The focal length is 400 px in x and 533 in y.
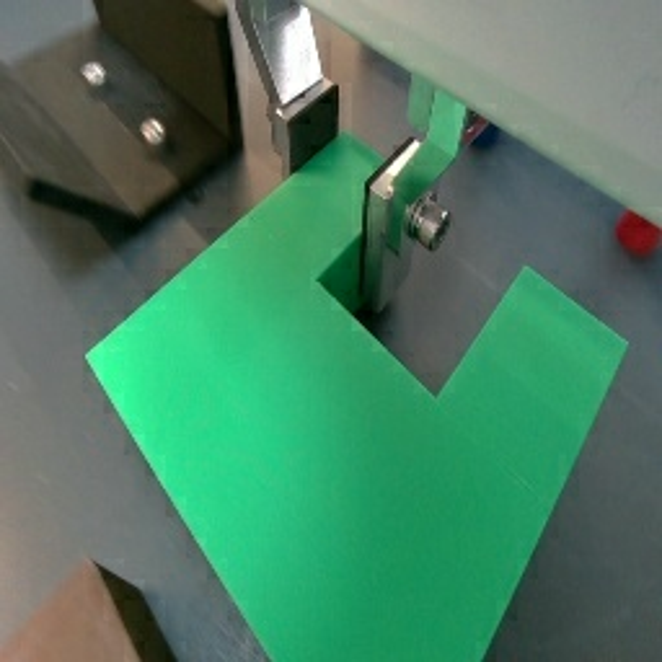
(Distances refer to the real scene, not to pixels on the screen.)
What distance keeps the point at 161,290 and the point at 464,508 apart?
0.094 metres

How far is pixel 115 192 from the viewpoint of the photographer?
16.6 centimetres

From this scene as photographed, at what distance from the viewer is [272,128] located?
13.9 cm

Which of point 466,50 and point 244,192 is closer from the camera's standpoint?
point 466,50

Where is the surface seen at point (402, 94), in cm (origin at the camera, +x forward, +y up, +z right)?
(20.7, 9.1, 4.0)

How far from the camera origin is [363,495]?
0.094m

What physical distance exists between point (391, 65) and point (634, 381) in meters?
0.166

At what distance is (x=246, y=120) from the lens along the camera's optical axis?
0.201m

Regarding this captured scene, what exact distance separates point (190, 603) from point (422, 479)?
0.068 metres

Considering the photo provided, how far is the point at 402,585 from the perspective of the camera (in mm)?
85

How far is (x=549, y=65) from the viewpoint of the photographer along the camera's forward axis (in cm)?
6.0

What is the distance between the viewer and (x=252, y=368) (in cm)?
10.8

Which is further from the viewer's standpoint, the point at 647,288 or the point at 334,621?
the point at 647,288

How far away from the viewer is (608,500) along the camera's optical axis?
0.123 meters

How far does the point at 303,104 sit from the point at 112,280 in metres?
0.089

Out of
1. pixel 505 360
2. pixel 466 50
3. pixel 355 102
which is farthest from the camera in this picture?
pixel 355 102

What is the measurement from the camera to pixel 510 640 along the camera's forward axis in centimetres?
10.7

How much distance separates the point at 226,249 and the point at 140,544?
0.070 m

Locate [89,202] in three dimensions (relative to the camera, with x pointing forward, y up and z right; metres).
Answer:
(0.144, 0.035, -0.084)

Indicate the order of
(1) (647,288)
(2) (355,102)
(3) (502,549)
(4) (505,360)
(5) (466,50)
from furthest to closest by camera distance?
(2) (355,102), (1) (647,288), (4) (505,360), (3) (502,549), (5) (466,50)

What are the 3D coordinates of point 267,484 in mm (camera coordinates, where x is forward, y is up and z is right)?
(95, -27, -13)

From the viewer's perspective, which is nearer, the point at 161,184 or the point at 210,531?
the point at 210,531

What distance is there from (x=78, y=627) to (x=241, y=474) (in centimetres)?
3.9
